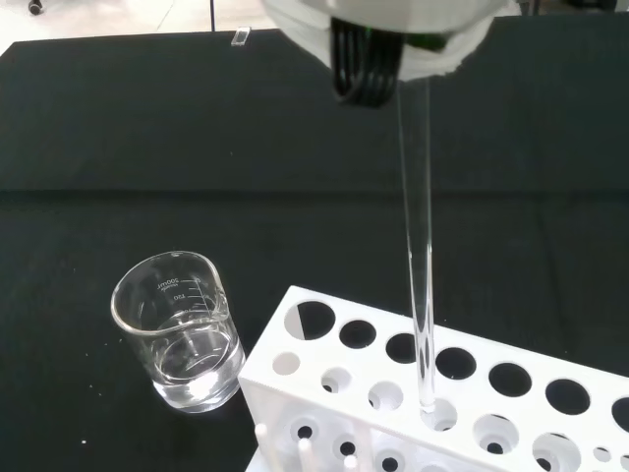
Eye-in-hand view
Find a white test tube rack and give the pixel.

(413, 394)

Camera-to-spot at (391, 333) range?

Around 14 inches.

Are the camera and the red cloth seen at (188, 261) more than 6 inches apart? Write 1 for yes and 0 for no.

I don't see a red cloth.

